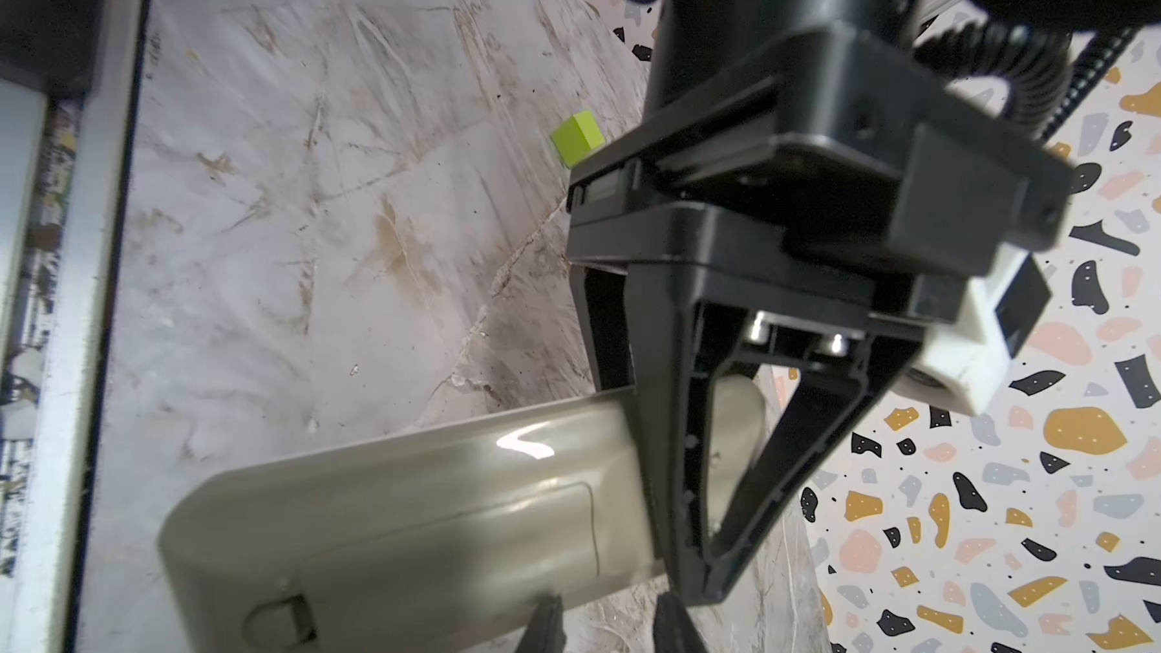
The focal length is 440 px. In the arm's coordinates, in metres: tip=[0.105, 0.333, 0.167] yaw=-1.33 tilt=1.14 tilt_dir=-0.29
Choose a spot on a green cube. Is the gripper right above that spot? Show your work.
Green cube: at (579, 136)
Where the gripper would land: (576, 615)
Gap right in the picture ≈ 0.101 m
Gap up in the picture ≈ 0.336 m
Picture right, in the arm's axes = (cos(yaw), sin(yaw)) = (cos(-1.33), sin(-1.33)) = (0.238, -0.971)
Picture up, in the arm's axes = (-sin(yaw), cos(yaw)) = (0.971, 0.238)
Move = gap right · picture right + gap up · picture up = 0.101 · (0.238, -0.971) + 0.336 · (0.971, 0.238) = (0.350, -0.018) m
New position = tip + move = (0.105, 0.333) + (0.350, -0.018) = (0.455, 0.315) m
Length of the move = √(0.350² + (-0.018)²) = 0.350 m
Lined up (within 0.02 m)? 0.350 ≥ 0.02, so no
